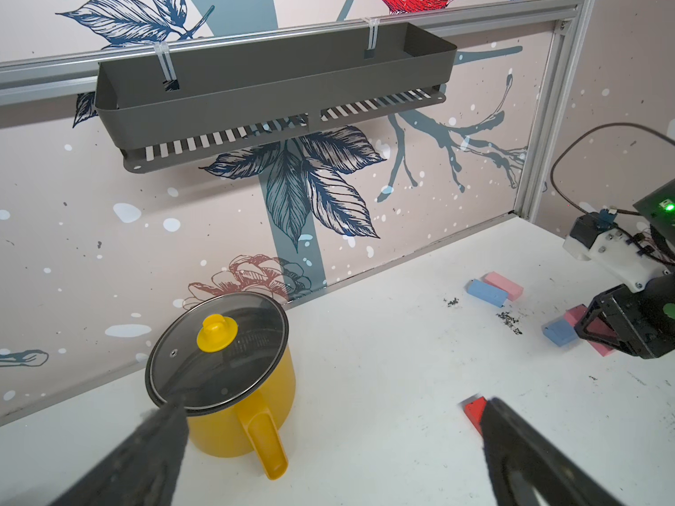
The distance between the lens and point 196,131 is 286 millimeters.
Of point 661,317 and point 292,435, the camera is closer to point 661,317.
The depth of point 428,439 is 388 millimeters.
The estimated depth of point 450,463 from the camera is 367 millimeters.
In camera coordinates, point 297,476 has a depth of 369 millimeters.
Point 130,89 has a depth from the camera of 335 millimeters.
